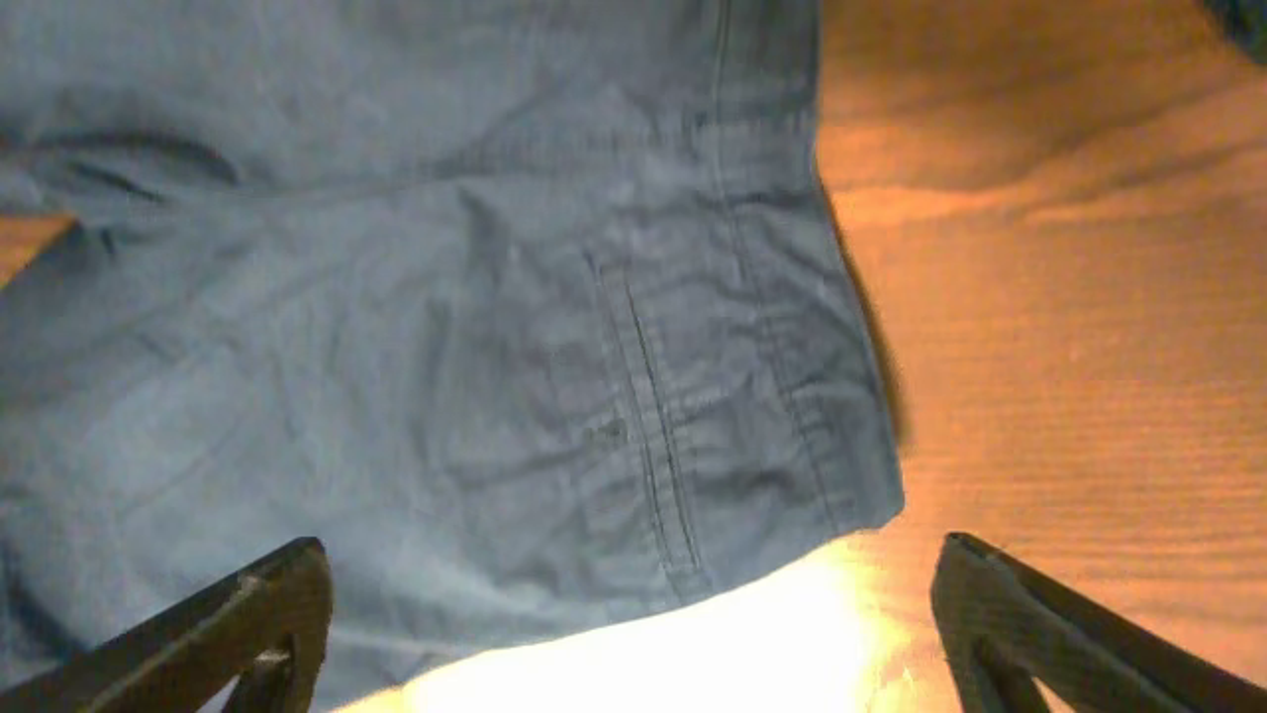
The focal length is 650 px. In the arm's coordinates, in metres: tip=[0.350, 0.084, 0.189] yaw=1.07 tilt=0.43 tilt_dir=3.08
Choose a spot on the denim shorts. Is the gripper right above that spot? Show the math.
Denim shorts: at (432, 319)
Spot straight below the gripper: (711, 414)
Error right in the image ≈ -0.136 m
Error up in the image ≈ 0.041 m
Image right, in the arm's axes = (cos(yaw), sin(yaw)) = (cos(1.07), sin(1.07)) = (0.480, 0.877)
Image up, in the arm's axes = (-sin(yaw), cos(yaw)) = (-0.877, 0.480)
Move = error right × image right + error up × image up = -0.136 × (0.480, 0.877) + 0.041 × (-0.877, 0.480) = (-0.101, -0.100) m
Target = tip + move = (0.350, 0.084) + (-0.101, -0.100) = (0.249, -0.016) m
Distance to move = √((-0.101)² + (-0.100)²) = 0.142 m
Lined up (within 0.02 m)? 0.142 ≥ 0.02, so no
